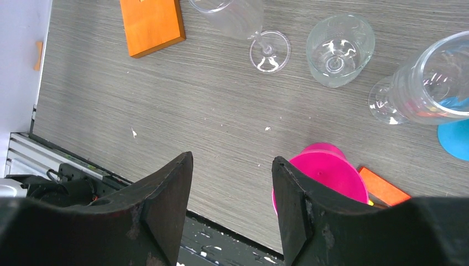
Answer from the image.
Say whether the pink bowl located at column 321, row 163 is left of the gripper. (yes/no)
No.
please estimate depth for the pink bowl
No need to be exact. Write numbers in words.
Twenty-two centimetres.
